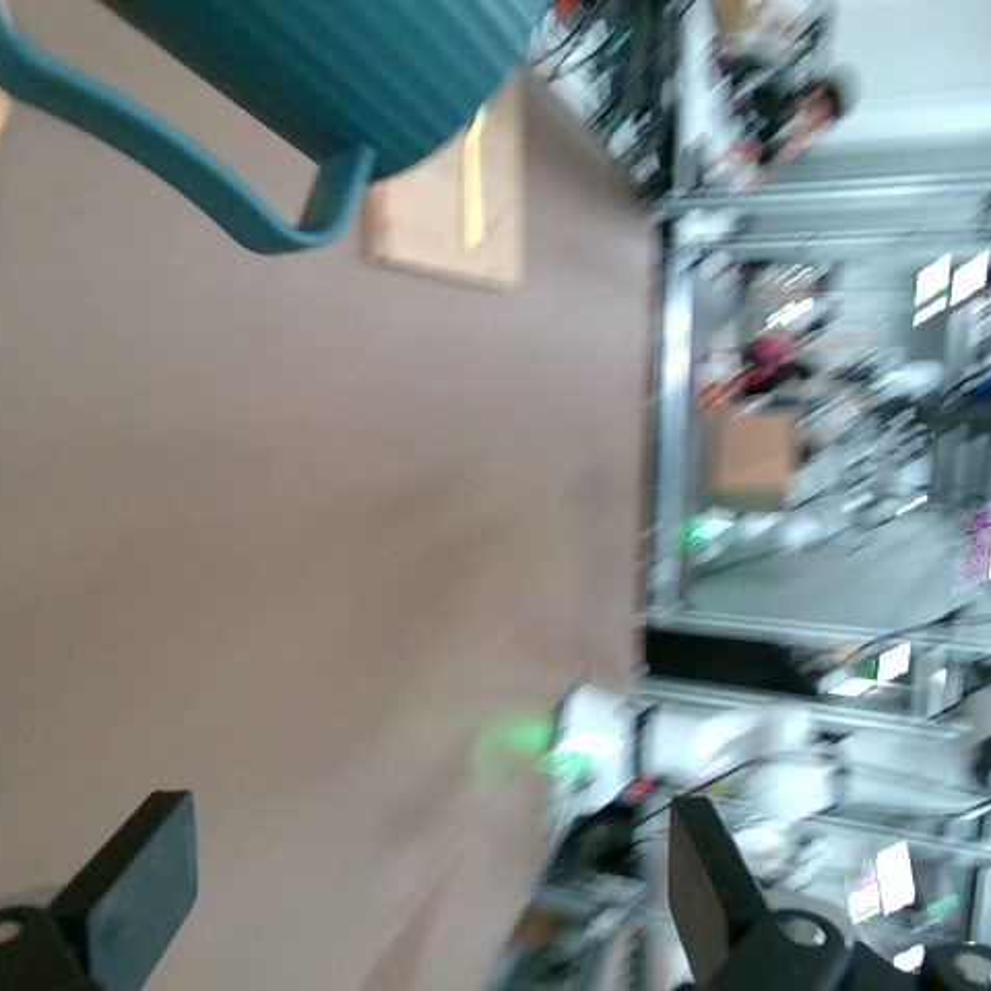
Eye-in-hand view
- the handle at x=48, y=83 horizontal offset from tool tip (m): left: 0.06
